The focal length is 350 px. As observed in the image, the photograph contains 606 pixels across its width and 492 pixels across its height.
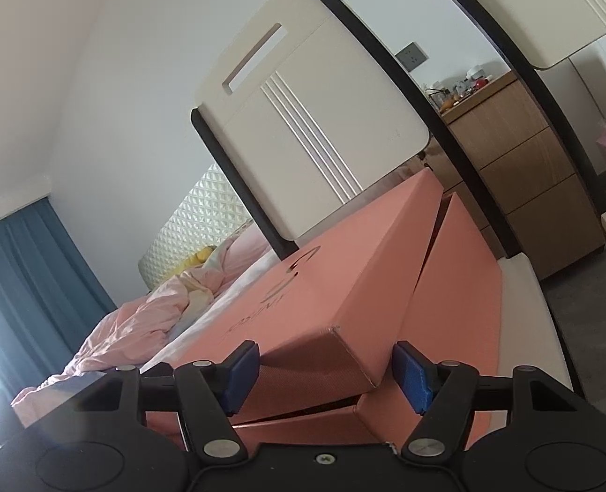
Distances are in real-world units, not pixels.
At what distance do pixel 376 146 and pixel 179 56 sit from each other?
154.7 cm

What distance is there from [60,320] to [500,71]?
322.9 centimetres

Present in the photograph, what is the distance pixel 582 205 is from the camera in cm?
72.2

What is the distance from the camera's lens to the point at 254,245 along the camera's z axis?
116.6 centimetres

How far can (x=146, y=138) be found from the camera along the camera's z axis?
183.0 cm

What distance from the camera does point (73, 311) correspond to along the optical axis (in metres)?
2.438

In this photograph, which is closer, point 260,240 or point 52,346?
point 260,240

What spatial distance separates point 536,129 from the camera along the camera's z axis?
696 millimetres

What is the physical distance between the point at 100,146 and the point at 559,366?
2.577 meters

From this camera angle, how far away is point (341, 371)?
120 mm

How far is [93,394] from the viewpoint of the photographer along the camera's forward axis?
0.073 m

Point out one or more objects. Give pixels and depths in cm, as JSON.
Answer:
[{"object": "white chair seat", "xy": [521, 286], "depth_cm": 33.2}]

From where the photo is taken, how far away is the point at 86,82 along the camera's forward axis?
6.252 feet

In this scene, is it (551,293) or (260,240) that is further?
(260,240)

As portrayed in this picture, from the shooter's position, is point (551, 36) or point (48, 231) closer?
point (551, 36)

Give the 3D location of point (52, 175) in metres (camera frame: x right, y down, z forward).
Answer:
(-2.270, -0.656, 2.519)

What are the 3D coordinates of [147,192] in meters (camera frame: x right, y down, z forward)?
(-0.956, -0.335, 1.988)

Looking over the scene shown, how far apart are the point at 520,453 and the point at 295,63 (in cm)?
52.4
